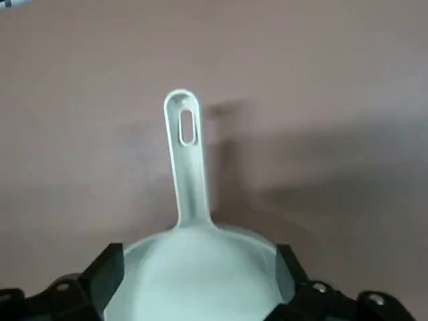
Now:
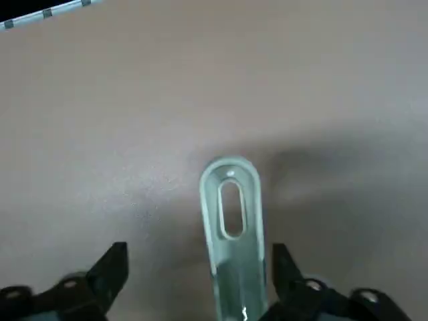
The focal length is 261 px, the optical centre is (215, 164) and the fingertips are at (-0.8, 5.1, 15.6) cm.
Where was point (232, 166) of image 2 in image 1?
[186, 98]
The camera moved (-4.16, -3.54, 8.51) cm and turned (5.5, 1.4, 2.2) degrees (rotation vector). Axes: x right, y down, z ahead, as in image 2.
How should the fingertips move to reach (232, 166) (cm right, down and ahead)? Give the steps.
Same point in image 1: (186, 98)
Lens distortion: small
With the camera's turn undone = (186, 98) rotated by (-5.5, -1.4, -2.2) degrees = (178, 125)
Parallax in x = 178 − 232 = -54 px
Pixels from centre = 178 − 215 = -37 px
Depth = (focal length × move right − pixels from centre × move ahead) ÷ parallax = (261 × (-4.16) − (-37) × 8.51) ÷ (-54) = (-1085.76 − (-314.87)) ÷ (-54) = -770.89 ÷ (-54) = 14.3 cm
Right of the camera = (x − centre x) × depth ÷ focal length = (232 − 215) × 14.3 ÷ 261 = 0.9 cm
Down from the camera = (y − centre y) × depth ÷ focal length = (166 − 164) × 14.3 ÷ 261 = 0.1 cm
Offset = (right, down, depth) − fingertips = (0.9, 0.1, 14.3) − (-0.8, 5.1, 15.6) = (1.7, -5.0, -1.3) cm
Is that point where the fingertips would close? no
